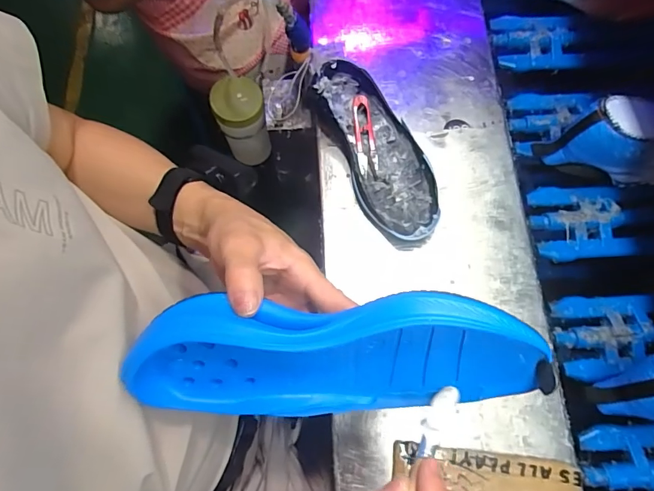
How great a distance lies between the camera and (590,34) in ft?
2.096

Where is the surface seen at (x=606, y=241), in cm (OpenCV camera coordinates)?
(35.0, -0.6, 53.7)

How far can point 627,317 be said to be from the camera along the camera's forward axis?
20.07 inches

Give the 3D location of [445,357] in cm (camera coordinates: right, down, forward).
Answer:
(8.2, 7.8, 30.0)

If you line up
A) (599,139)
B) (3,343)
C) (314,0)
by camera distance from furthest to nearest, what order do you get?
(314,0), (599,139), (3,343)

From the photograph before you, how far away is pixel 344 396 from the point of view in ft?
1.048

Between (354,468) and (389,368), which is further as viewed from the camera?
(354,468)

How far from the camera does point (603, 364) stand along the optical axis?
48.9 centimetres

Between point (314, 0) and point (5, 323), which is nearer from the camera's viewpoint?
point (5, 323)

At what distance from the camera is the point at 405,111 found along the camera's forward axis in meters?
0.560

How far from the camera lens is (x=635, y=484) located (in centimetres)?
44.7

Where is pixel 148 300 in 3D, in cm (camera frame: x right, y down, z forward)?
(-15.2, 4.7, 36.8)

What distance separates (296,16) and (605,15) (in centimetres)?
47.8

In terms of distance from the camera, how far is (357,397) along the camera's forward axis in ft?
1.055

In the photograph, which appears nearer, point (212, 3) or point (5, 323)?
point (5, 323)

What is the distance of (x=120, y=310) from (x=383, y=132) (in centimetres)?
36.2

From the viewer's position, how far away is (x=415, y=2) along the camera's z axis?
62.1cm

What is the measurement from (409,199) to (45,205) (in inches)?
14.32

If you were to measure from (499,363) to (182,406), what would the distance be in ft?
0.731

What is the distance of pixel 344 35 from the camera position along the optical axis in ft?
1.958

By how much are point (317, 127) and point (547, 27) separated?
0.392 meters

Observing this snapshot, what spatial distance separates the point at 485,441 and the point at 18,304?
418 mm

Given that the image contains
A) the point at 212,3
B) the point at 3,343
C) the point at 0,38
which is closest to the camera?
the point at 3,343
